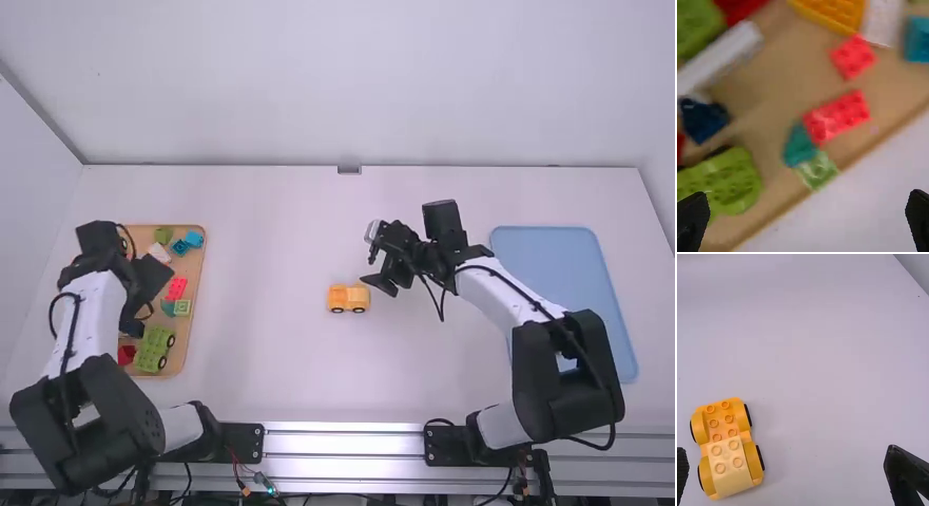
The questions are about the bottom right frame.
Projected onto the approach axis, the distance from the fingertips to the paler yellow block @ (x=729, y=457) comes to 67mm.
